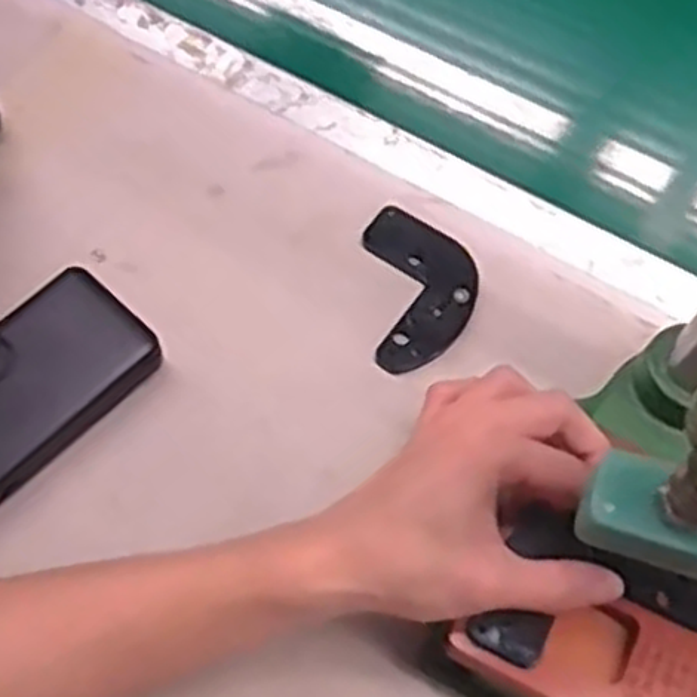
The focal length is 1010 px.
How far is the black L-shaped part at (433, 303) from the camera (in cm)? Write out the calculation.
Edge pixels: (390, 205), (411, 371)
Actual span ≈ 9.3 cm
Span in pixels = √((411 − 390)² + (371 − 205)²) = 167 px
Distance from the camera = focal length × actual span ÷ span in pixels = 1010 × 9.3 ÷ 167 = 56.2 cm
